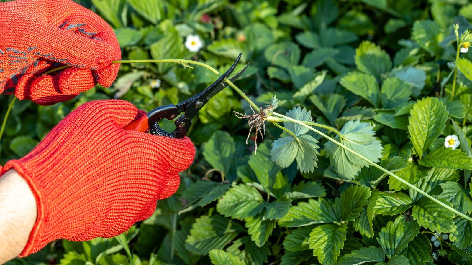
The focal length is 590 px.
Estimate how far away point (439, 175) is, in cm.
51.4
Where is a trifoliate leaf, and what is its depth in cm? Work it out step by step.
Pixel: (328, 209)
Edge pixels: (278, 222), (368, 197)
Span in the image = √((368 - 278)² + (222 - 197)²) = 93 px
Physical span ≈ 8.2 cm
Distance = focal length × physical span / span in the image = 590 × 8.2 / 93 = 52.0 cm
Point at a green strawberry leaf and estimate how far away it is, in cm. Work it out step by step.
Pixel: (426, 123)
Edge pixels: (418, 155), (434, 97)
Span in the image = √((434 - 418)² + (155 - 97)²) = 60 px
Physical span ≈ 5.3 cm
Distance = focal length × physical span / span in the image = 590 × 5.3 / 60 = 52.1 cm
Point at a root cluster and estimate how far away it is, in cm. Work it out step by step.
Pixel: (255, 123)
Edge pixels: (251, 106), (255, 153)
Span in the image = √((255 - 251)² + (153 - 106)²) = 47 px
Physical span ≈ 3.8 cm
Distance = focal length × physical span / span in the image = 590 × 3.8 / 47 = 47.7 cm
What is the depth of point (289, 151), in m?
0.49
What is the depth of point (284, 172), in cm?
58.9
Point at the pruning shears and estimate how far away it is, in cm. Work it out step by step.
Pixel: (184, 108)
Edge pixels: (124, 128), (248, 65)
Span in the image = √((248 - 124)² + (128 - 65)²) = 139 px
Physical span ≈ 11.5 cm
Distance = focal length × physical span / span in the image = 590 × 11.5 / 139 = 48.8 cm
